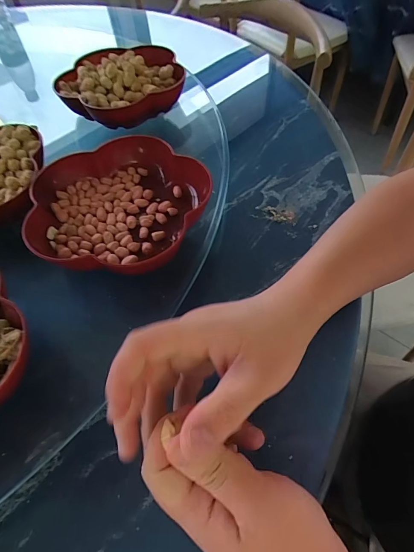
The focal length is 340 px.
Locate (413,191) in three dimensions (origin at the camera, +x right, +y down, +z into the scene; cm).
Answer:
(19.6, -8.0, 32.3)

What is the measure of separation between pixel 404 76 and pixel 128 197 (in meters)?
1.58

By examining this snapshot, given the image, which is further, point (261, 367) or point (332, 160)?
point (332, 160)

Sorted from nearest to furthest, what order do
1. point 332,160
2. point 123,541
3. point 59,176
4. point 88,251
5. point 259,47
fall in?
point 123,541 → point 88,251 → point 59,176 → point 332,160 → point 259,47

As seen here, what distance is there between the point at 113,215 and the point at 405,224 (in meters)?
0.28

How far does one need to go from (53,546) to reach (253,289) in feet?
0.87

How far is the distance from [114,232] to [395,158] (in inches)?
53.81

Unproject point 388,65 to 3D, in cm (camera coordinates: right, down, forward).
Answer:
(78.5, -90.9, 146.7)

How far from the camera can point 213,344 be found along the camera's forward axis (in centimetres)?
20.8

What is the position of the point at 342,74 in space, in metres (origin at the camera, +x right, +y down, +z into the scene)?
(0.591, -0.878, 1.474)

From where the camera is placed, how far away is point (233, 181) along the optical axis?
0.45 m

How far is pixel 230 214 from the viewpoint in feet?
1.37

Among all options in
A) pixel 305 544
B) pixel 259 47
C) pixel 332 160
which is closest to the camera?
pixel 305 544

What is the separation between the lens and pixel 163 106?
469 millimetres

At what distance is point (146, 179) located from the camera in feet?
1.31

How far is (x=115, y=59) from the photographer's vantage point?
0.50 m

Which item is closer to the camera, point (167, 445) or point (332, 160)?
point (167, 445)

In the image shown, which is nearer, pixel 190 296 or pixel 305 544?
pixel 305 544

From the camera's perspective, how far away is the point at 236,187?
43.9 centimetres

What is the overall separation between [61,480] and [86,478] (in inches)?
0.74

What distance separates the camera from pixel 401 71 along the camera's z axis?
4.644 feet

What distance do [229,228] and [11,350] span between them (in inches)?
9.93

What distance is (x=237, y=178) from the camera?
45.0 cm
